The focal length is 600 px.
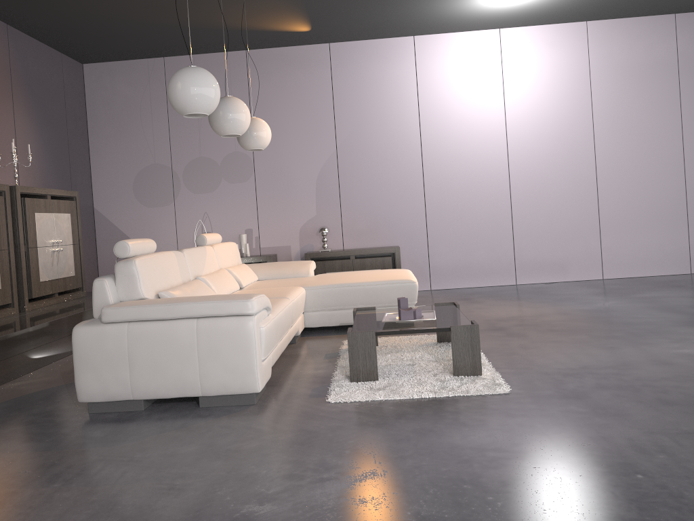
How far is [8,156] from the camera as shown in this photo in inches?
223

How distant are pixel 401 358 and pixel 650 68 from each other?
5.26 metres

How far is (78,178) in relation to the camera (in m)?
6.99

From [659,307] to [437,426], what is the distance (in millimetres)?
3252

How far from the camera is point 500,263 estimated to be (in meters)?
7.05

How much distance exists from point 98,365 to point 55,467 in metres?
0.70

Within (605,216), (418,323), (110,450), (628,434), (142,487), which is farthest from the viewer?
(605,216)

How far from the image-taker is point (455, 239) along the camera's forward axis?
23.2 feet

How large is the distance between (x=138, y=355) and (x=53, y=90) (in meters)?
4.72

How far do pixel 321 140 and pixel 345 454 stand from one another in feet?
17.2

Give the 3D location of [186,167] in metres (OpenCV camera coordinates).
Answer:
(-1.93, -0.76, 7.22)

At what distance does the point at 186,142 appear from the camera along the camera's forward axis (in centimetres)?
722

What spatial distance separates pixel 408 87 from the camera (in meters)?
7.07

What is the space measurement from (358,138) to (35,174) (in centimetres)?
349

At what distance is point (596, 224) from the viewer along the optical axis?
6.99 m

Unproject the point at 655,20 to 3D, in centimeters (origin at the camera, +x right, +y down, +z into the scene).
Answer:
(356, -242, 691)

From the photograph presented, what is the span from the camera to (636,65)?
6.94 metres

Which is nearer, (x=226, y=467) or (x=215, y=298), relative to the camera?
(x=226, y=467)

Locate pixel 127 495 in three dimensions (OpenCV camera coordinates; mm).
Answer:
(-740, 893, 2026)

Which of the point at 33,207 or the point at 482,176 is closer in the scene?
the point at 33,207

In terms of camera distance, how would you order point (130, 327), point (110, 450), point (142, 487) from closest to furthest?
point (142, 487) → point (110, 450) → point (130, 327)

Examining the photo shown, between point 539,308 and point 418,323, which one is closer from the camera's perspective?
point 418,323

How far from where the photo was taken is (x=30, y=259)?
5195mm
